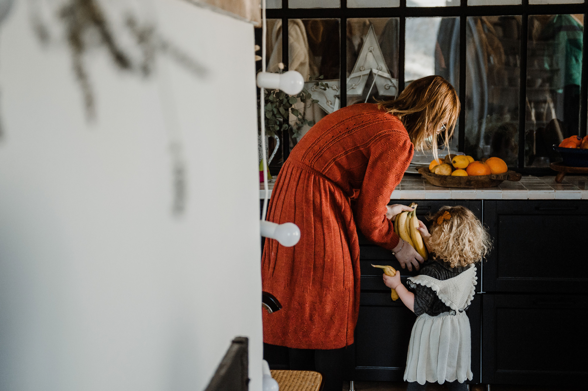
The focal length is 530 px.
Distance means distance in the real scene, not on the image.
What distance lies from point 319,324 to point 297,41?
160 cm

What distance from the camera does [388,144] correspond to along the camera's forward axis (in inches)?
57.6

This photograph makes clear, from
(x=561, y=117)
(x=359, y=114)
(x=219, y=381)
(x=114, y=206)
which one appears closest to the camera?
(x=114, y=206)

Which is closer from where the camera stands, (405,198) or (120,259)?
(120,259)

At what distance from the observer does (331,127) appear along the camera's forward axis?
1547 millimetres

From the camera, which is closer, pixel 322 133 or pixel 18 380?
pixel 18 380

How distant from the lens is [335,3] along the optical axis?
8.73 ft

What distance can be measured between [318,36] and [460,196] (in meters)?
1.11

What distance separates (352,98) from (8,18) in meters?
2.52

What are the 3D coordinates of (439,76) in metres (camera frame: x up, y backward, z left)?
(0.35, -1.53, -0.42)

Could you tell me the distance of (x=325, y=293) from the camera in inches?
63.5

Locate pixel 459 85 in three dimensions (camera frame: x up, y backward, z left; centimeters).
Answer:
(55, -264, -83)

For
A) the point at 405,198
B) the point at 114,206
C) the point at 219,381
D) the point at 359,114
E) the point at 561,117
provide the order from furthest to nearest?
the point at 561,117 > the point at 405,198 > the point at 359,114 > the point at 219,381 > the point at 114,206

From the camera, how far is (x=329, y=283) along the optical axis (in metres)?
1.61

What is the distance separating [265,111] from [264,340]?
1.17 m

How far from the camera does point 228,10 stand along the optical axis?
0.44 metres

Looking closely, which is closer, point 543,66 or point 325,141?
point 325,141

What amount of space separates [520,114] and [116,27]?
103 inches

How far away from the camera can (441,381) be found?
1.96m

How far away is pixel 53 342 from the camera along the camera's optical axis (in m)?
0.35

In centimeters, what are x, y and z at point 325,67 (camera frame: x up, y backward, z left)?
(66, -271, -16)

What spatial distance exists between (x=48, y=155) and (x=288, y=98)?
89.2 inches

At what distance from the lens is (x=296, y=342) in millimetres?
1647
